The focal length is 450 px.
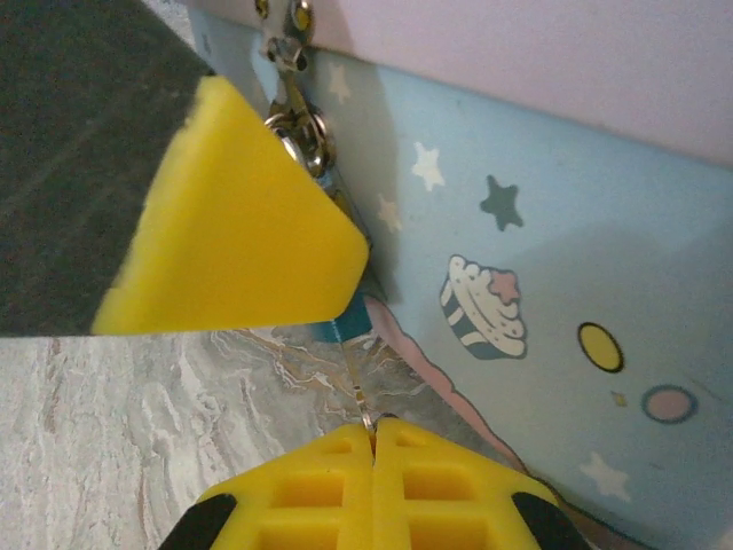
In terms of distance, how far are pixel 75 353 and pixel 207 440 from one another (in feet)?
0.41

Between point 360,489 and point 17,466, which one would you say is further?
point 17,466

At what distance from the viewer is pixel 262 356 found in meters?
0.19

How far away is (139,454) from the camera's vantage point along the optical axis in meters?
0.19

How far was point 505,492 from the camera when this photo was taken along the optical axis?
0.06m

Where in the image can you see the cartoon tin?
[538,229]

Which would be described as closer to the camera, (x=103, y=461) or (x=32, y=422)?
(x=103, y=461)

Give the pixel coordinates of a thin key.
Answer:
[359,395]

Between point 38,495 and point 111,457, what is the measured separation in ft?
0.14

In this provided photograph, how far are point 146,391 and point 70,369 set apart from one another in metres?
0.07

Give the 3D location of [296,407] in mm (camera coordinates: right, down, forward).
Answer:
(-27, 49, 166)

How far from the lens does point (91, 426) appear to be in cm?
20.7

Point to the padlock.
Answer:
[346, 327]

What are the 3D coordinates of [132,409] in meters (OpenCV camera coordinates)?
(-0.108, 0.062, 0.202)

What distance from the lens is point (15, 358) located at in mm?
270

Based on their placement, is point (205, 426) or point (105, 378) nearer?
point (205, 426)

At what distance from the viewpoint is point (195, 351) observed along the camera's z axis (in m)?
0.21

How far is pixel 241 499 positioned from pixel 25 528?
7.68 inches

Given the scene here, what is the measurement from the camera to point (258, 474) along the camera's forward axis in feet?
0.23

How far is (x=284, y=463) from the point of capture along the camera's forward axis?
74 millimetres
